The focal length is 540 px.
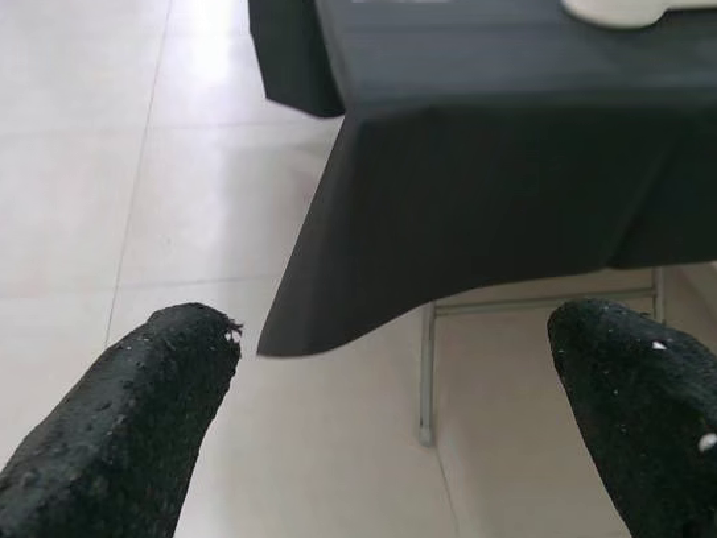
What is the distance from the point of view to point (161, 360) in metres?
0.074

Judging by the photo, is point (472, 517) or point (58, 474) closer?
point (58, 474)

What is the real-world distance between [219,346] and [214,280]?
986mm

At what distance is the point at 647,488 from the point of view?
0.235 feet

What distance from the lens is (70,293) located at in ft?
3.306

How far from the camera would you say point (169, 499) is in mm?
71

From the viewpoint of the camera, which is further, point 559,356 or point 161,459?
point 559,356

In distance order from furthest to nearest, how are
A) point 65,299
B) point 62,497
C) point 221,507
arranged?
point 65,299, point 221,507, point 62,497

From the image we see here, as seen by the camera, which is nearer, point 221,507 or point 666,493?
point 666,493

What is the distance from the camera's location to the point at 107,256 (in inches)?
42.09

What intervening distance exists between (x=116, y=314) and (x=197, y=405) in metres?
0.996

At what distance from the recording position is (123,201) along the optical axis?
1171 millimetres

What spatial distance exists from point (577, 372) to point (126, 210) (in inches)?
47.42

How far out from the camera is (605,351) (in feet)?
0.269

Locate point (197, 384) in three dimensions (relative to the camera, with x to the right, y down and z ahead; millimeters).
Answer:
(-25, 18, 82)

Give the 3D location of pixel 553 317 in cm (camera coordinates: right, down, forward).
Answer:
(3.7, 0.9, 10.2)

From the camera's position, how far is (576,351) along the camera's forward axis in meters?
0.091

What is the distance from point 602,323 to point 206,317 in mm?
66

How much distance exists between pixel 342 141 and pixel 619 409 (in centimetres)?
24.2

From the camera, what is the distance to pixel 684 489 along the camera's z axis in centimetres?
6.5

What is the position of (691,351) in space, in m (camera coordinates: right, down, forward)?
(0.046, 0.011, 0.073)

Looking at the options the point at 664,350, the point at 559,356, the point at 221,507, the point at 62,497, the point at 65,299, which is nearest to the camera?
the point at 62,497

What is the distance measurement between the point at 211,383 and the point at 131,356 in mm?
18
